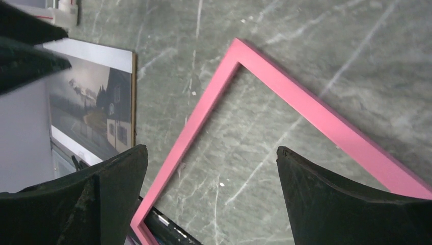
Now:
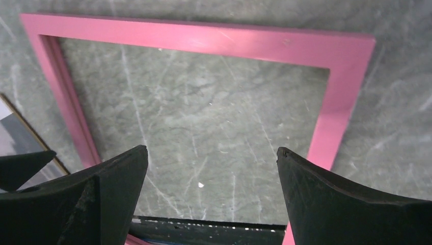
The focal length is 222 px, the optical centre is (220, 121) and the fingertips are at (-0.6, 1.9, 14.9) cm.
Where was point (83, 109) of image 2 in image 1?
[207, 122]
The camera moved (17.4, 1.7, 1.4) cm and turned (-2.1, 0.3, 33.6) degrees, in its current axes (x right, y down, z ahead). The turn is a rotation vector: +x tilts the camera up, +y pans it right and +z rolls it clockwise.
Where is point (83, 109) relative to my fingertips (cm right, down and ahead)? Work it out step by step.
Same point in image 1: (207, 122)
Lens distortion: small
Corrected for the turn = (207, 122) rotated by (2.1, -0.3, -33.6) degrees = (206, 122)
Disparity in x = 206 - 83 = 123 px
Pixels from centre = 206 - 220 = -14 px
Depth = (focal length * move right - pixels from centre * move ahead) / disparity = (222 * 17.4 - (-14) * 1.4) / 123 = (3862.8 - (-19.6)) / 123 = 3882.4 / 123 = 31.6 cm
Right of the camera: about -19.7 cm
Down from the camera: about -1.7 cm
Offset = (right, down, depth) - fingertips = (-19.7, -1.7, 31.6) - (-0.6, 1.9, 14.9) = (-19.1, -3.6, 16.7) cm
Is that point where the fingertips would close? no
